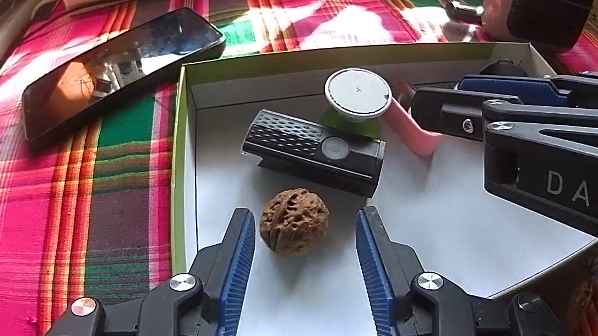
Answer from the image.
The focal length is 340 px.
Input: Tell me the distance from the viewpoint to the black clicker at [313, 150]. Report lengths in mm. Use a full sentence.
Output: From where the picture was taken, the black clicker at [313, 150] is about 154 millimeters away.
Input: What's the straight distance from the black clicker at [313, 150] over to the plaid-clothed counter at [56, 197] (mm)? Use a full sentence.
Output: From the black clicker at [313, 150] to the plaid-clothed counter at [56, 197] it is 148 millimeters.
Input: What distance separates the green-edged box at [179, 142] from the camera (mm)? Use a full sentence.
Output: The camera sees the green-edged box at [179, 142] at a depth of 144 millimeters.
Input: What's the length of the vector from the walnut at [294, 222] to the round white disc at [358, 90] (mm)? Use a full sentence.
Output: The 3D distance between the walnut at [294, 222] and the round white disc at [358, 90] comes to 74 millimeters.
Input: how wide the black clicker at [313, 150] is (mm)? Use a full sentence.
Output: From the image, the width of the black clicker at [313, 150] is estimated at 27 millimeters.
